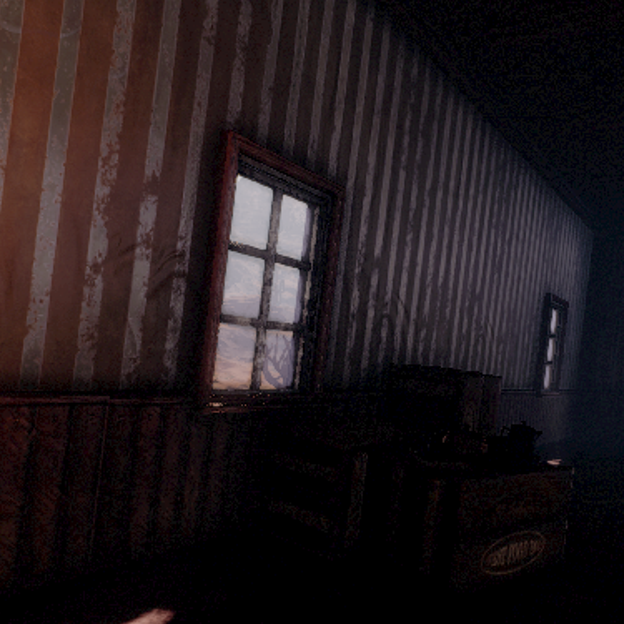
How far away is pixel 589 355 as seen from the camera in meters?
9.21

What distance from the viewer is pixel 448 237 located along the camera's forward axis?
5.15 m

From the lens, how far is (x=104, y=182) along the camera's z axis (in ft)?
8.49

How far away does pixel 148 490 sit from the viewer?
2779 mm

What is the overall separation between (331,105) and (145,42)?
140cm

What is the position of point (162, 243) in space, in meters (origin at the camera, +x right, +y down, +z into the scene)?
(-0.75, -0.34, 2.82)

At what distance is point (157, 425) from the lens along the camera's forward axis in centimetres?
280

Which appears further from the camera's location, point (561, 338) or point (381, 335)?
point (561, 338)

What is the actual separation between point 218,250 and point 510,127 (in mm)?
4434

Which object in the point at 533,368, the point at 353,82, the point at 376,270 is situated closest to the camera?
the point at 353,82

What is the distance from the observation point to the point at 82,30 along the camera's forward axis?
2.49 meters

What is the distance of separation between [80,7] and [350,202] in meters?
2.01

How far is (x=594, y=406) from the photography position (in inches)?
354

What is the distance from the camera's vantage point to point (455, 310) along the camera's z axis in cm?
536

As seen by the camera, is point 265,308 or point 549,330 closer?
point 265,308

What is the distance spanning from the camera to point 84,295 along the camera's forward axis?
8.33ft

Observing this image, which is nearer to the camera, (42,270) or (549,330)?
(42,270)

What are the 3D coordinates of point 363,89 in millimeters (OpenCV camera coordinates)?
(397, -1629, 4002)

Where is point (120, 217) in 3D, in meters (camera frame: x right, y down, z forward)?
(-0.89, -0.44, 2.65)

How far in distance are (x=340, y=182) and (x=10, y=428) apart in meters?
2.55

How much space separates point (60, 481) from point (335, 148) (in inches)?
104

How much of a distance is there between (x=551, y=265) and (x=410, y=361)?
4.13 meters

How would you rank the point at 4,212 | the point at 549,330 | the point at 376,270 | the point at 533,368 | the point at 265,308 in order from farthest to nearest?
the point at 549,330 > the point at 533,368 > the point at 376,270 > the point at 265,308 > the point at 4,212
